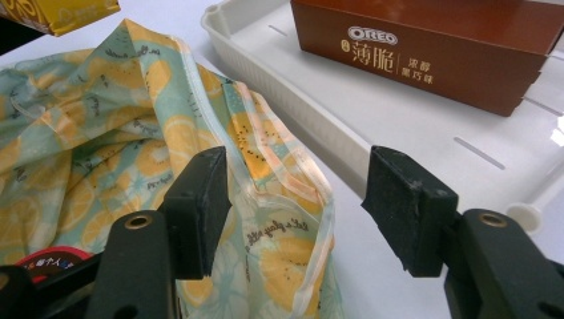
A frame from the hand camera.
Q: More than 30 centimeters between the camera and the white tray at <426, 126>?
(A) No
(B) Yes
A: (A)
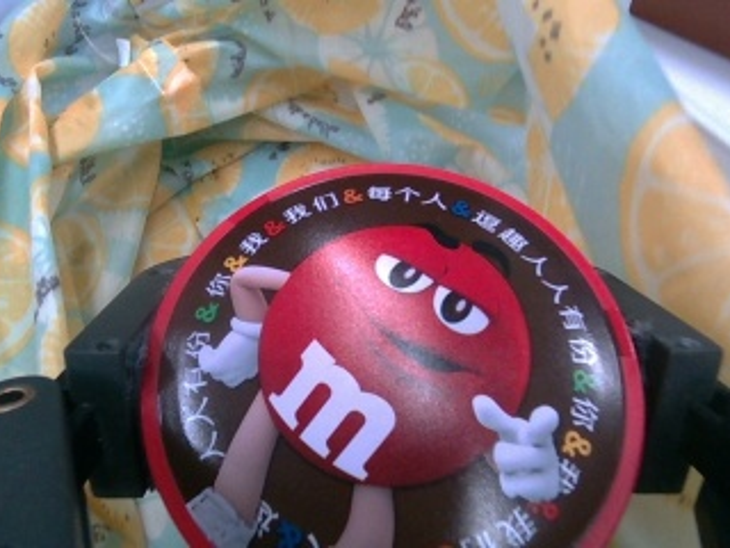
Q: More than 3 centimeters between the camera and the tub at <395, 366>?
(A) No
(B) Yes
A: (B)
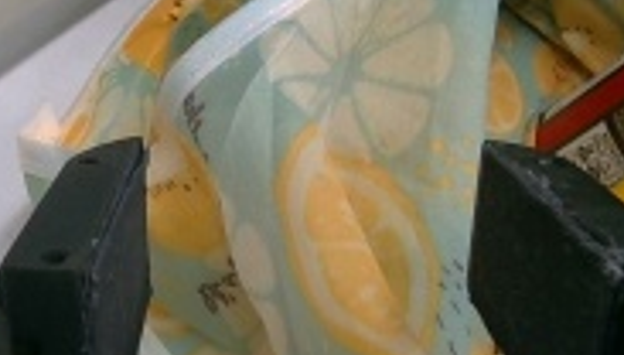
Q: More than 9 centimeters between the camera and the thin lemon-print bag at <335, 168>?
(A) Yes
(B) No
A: (A)
